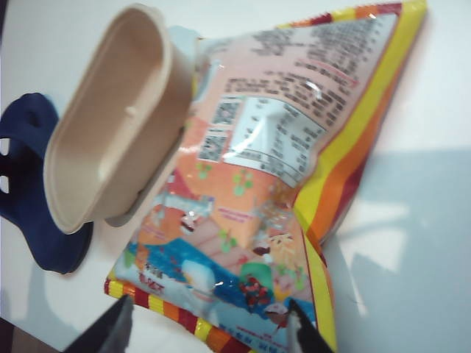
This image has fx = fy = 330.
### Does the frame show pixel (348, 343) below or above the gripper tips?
Below

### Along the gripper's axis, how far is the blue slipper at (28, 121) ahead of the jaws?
12.0 inches

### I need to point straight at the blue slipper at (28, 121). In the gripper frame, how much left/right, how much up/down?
Left by 9.7 inches, then down by 2.8 inches

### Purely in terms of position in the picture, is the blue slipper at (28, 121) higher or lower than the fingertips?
Higher

